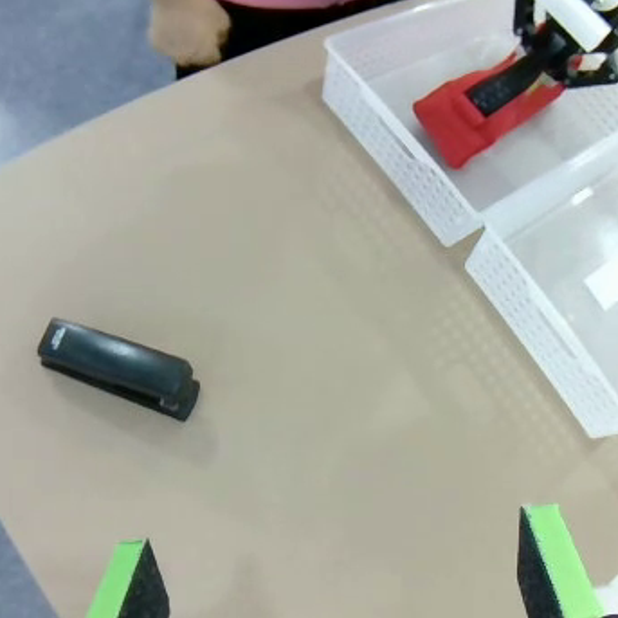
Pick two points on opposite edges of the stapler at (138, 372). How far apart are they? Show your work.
Real span ≈ 11.9 cm
Opposite edges: (44, 335), (197, 396)
Apparent span = √((197 - 44)² + (396 - 335)²) = 165 px
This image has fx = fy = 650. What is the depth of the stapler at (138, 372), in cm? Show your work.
Depth = focal length × real span / apparent span = 650 × 11.9 / 165 = 46.9 cm
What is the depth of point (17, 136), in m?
1.561
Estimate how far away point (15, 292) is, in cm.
49.2
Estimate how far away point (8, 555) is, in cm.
124.0
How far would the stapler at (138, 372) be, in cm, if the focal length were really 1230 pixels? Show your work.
Depth = focal length × real span / apparent span = 1230 × 11.9 / 165 = 88.7 cm
